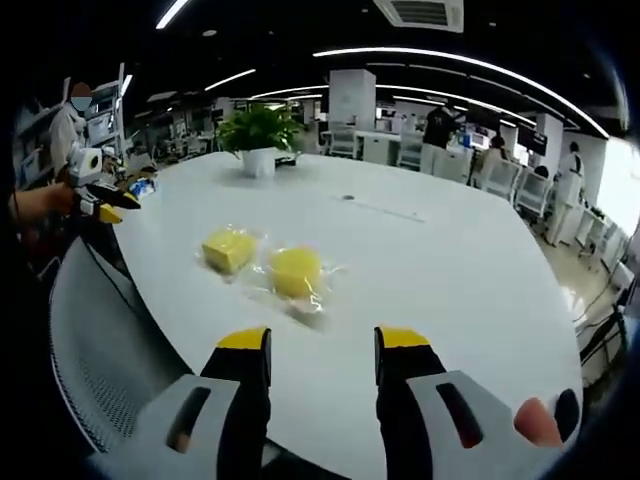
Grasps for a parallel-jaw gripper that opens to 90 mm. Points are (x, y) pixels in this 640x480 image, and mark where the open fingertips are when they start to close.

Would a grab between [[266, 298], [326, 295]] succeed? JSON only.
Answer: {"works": false, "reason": "slips"}

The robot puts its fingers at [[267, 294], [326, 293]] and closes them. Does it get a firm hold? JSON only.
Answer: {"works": false, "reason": "slips"}

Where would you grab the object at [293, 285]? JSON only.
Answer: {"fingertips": [[268, 280], [324, 275]]}

